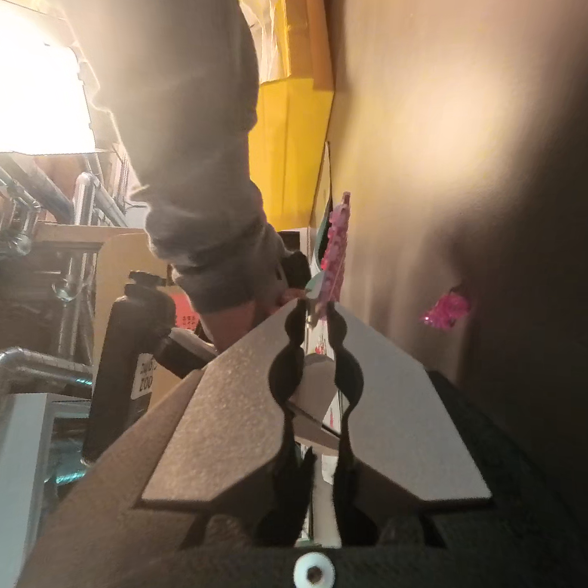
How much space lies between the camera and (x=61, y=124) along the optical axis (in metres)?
0.913

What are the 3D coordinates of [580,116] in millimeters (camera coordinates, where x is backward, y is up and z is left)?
(-77, 38, -63)

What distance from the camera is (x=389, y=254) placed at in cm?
19.9

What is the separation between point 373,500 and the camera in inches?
2.53

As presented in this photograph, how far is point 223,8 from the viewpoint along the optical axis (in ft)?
0.619

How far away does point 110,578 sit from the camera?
0.050 meters

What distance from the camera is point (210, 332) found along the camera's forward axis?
230mm

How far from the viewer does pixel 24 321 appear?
11.360 feet

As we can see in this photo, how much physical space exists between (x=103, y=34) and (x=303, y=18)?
0.974 ft

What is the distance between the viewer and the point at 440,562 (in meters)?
0.045

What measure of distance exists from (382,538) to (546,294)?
0.068 metres

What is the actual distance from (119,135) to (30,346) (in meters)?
4.029

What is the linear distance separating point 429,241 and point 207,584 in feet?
0.458

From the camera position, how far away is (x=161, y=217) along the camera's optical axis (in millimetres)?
216

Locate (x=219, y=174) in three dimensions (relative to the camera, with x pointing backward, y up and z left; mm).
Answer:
(-215, 65, 41)

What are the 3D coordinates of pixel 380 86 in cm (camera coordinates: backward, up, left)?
(-23.4, 12.6, -5.6)
